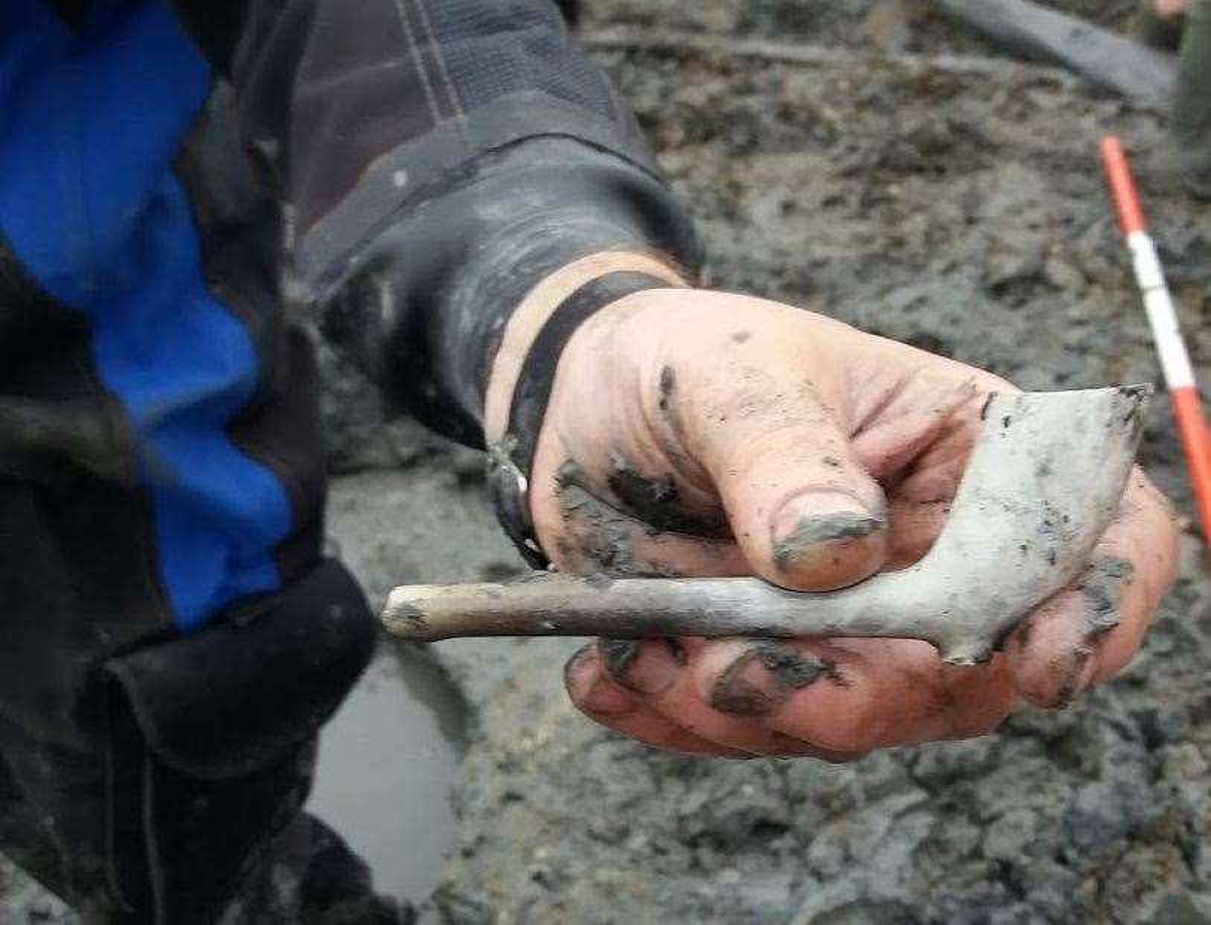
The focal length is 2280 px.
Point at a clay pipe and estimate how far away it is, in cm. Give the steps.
Pixel: (931, 601)
Edge pixels: (395, 630), (1122, 487)
Size in pixels = √((1122 - 395)² + (630 - 487)²) = 741 px
Actual size ≈ 11.5 cm
Depth = focal length · actual size / size in pixels = 2280 · 11.5 / 741 = 35.4 cm
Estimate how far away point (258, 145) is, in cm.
47.6
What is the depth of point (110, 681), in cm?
48.7
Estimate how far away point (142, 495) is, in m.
0.471
